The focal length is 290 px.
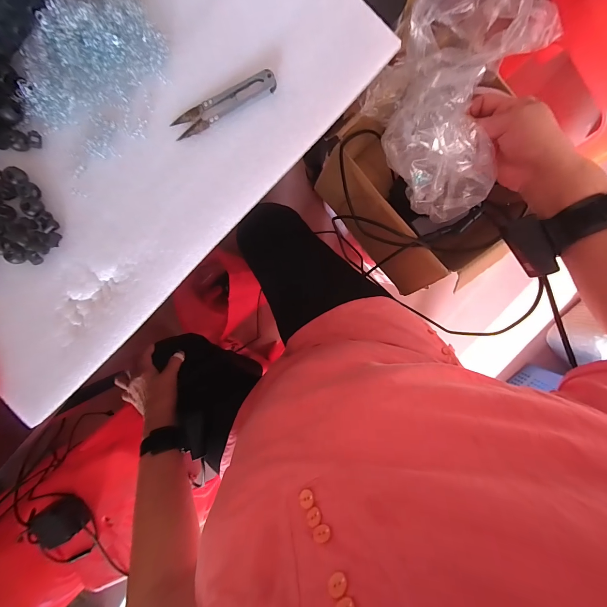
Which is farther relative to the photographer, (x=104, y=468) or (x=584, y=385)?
(x=104, y=468)

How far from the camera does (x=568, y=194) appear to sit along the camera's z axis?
0.298 meters

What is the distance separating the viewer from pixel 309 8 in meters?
0.250

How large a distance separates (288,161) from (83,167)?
198 mm

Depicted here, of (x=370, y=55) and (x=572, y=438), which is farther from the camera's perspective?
(x=370, y=55)

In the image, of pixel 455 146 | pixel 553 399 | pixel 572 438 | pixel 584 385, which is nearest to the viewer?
pixel 572 438

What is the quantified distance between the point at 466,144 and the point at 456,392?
10.87 inches

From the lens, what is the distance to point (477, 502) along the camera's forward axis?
160 millimetres

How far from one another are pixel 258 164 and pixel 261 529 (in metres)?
0.307

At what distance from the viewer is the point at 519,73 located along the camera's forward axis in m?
0.911

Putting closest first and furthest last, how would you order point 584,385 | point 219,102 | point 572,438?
point 572,438
point 584,385
point 219,102

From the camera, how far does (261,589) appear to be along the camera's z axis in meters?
0.191

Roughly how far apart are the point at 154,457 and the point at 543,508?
0.464 meters

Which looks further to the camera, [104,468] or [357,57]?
[104,468]

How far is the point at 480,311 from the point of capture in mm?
941

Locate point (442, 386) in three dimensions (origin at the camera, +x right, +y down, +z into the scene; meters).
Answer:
(0.115, 0.069, 0.238)

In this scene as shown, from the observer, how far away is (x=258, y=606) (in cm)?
18.3

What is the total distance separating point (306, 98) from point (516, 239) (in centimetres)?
27.8

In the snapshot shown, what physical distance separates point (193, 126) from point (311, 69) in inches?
4.68

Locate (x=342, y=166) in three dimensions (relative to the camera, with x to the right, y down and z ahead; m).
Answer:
(0.058, -0.202, 0.424)

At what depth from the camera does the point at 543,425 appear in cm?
18.9

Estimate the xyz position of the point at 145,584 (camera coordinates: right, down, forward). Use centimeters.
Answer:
(-17.7, 31.5, 32.1)

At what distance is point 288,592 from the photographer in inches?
7.23
